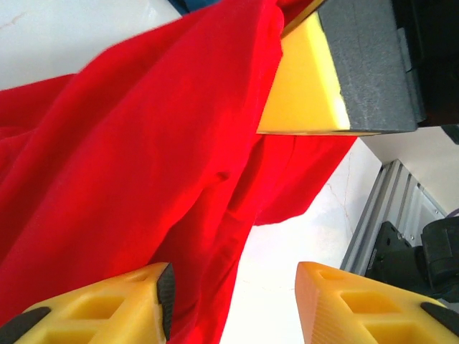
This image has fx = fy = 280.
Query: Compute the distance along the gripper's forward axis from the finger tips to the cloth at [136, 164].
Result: 1.4 cm
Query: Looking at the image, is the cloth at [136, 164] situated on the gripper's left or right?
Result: Left
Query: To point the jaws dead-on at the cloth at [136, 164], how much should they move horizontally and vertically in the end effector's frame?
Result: Left 3.2 cm; up 3.4 cm
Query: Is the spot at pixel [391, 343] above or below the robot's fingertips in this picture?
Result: Below
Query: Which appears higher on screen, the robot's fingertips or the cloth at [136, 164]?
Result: The cloth at [136, 164]
